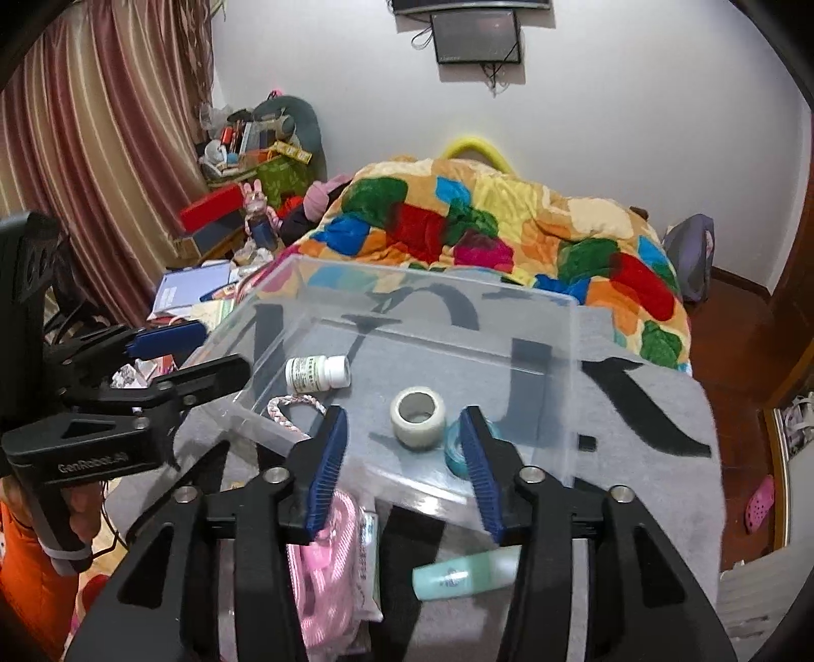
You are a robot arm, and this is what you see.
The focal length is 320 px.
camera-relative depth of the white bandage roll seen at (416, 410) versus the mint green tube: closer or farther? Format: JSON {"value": "farther"}
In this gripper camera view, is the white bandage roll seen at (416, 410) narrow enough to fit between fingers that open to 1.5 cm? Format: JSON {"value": false}
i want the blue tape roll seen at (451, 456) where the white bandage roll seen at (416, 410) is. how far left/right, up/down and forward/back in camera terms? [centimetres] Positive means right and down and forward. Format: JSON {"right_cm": -2.1, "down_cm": -2.6, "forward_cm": 2.6}
